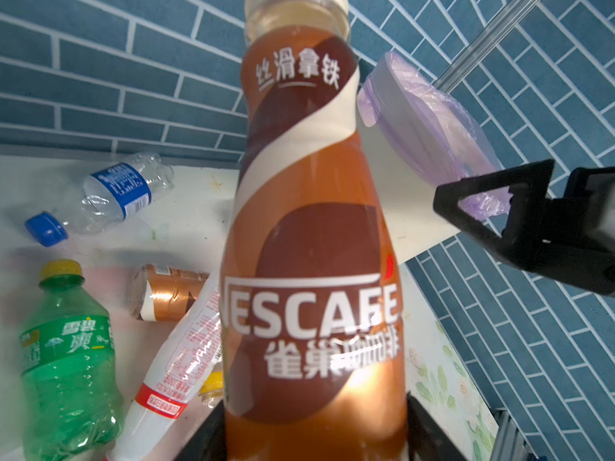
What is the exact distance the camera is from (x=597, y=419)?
0.543 m

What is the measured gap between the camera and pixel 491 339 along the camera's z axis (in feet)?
2.214

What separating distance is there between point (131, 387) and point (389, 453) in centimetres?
31.3

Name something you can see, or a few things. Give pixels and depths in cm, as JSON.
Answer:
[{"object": "green Sprite bottle", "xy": [63, 364], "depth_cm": 21.5}]

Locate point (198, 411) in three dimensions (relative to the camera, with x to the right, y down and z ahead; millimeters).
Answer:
(-122, 191, 300)

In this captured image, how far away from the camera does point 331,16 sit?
0.085 m

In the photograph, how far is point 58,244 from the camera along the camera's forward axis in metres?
0.314

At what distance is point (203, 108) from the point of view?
44.4 centimetres

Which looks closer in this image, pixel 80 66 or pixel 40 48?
pixel 40 48

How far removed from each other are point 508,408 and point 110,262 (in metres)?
0.916

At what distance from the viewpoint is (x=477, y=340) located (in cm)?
69.8

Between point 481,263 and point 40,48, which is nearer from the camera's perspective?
point 40,48

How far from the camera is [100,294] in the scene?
0.310 meters

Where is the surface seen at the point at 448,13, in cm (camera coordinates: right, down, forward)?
(26.2, -37.4, 52.7)

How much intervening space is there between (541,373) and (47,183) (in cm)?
97.8

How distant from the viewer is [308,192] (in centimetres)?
6.7

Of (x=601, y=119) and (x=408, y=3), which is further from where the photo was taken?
(x=601, y=119)
